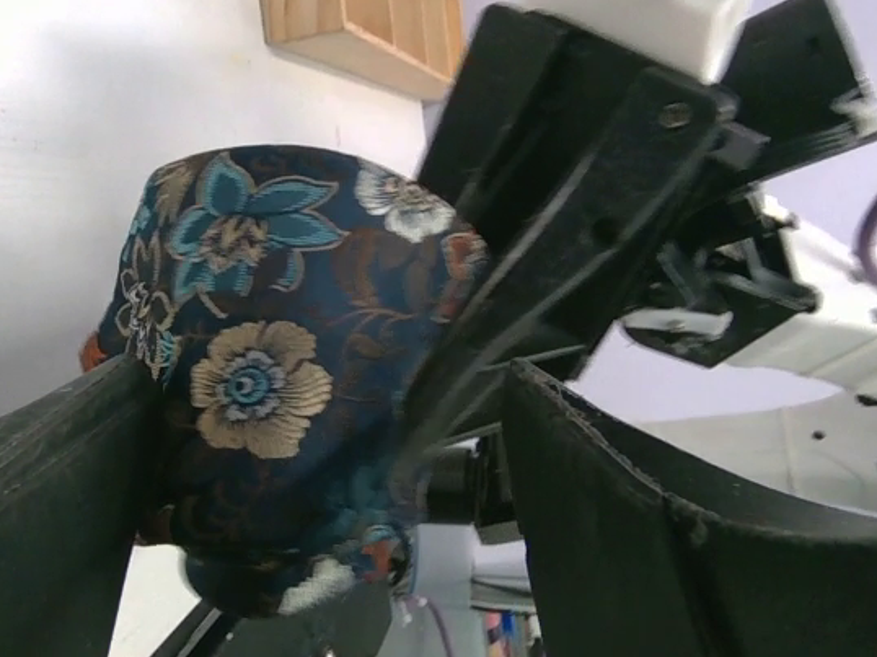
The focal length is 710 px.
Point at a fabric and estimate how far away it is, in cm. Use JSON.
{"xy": [297, 263], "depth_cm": 13.8}
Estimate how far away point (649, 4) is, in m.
0.185
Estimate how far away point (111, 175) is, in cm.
27.0
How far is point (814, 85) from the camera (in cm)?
22.5
